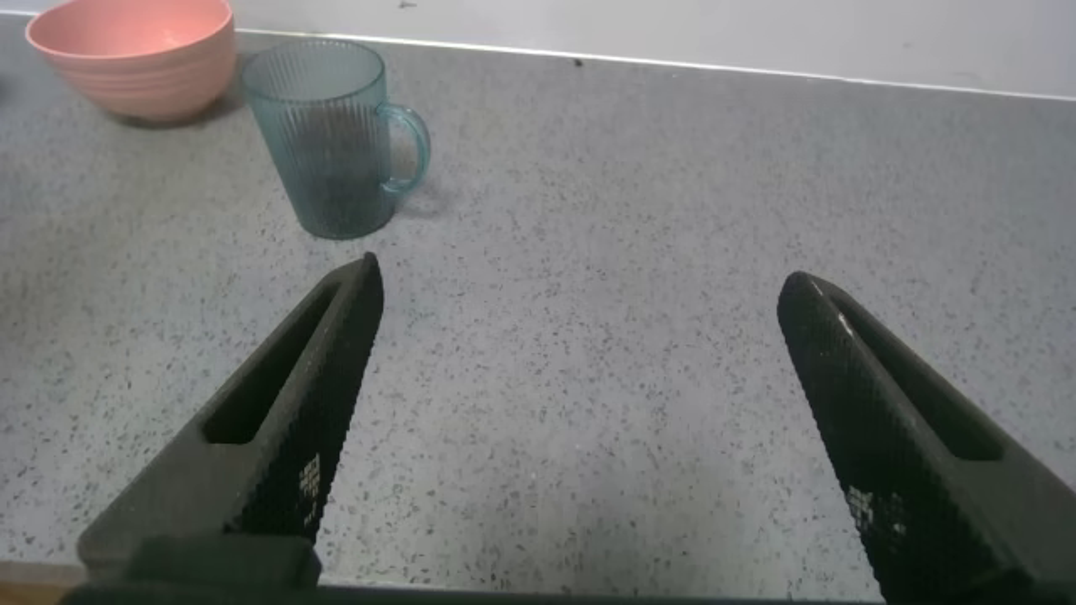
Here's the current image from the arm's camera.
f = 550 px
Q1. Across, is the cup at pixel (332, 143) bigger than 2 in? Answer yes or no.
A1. Yes

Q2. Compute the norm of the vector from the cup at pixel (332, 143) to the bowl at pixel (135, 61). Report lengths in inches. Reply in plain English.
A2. I get 8.3 in.

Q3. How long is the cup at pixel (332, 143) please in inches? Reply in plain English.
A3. Roughly 5.2 in.

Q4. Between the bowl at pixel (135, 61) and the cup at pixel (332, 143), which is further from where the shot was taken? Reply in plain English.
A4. The bowl, it's more distant.

